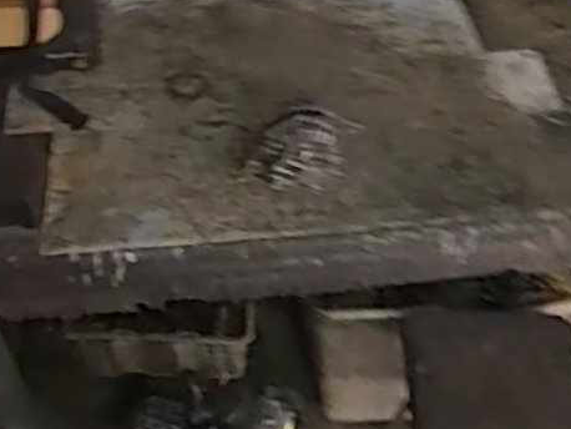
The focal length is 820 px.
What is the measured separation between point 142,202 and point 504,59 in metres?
0.745

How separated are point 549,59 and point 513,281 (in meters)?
0.486

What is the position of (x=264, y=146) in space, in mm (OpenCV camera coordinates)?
(-36, -111, 1322)

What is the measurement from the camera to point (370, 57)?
1608 millimetres

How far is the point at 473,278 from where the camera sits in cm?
139.7

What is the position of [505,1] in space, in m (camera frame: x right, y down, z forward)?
(0.459, -0.450, 1.753)

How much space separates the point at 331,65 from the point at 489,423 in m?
0.734

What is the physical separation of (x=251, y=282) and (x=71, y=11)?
0.646m

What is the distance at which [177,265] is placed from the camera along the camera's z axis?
1.306m

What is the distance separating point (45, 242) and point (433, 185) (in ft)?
2.079

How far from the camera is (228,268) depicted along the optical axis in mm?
1311

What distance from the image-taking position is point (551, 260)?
4.566ft

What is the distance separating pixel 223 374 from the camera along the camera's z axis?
157.0 cm

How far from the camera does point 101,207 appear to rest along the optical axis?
1.354 metres

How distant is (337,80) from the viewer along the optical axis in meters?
1.574

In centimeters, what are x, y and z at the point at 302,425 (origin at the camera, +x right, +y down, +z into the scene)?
(2.9, 43.0, 171.9)

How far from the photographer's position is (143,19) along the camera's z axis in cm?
174.5
